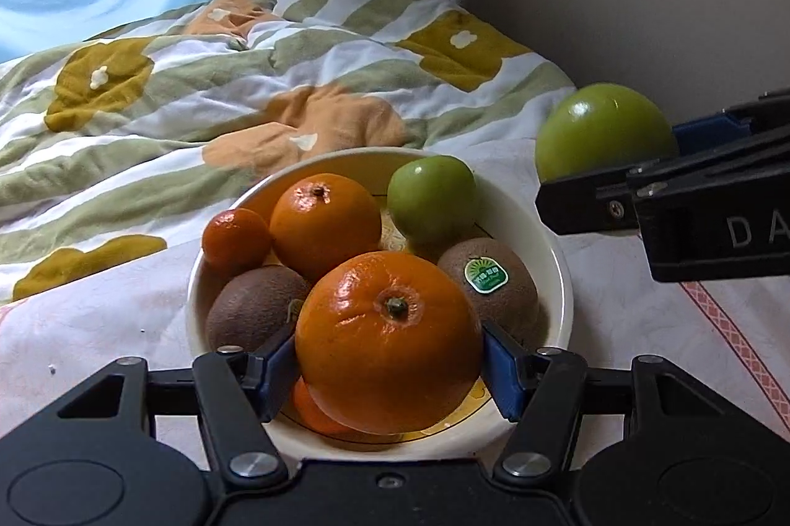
[request] Quick check: width of the orange near [389, 346], in inches? Just the number.
[reply] 2.0
[request] open gripper how much for the green apple near [434, 192], in inches? Just the number.
[reply] 2.0
[request] From the camera, how far is the orange near [389, 346], in inches? Just the number.
[reply] 4.5
[request] The orange near [389, 346] from the green apple near [434, 192], distance, in inches? Just the number.
[reply] 5.9
[request] What depth would a depth sensor at the camera report for the green apple near [434, 192], in inches? Just the number.
[reply] 10.1
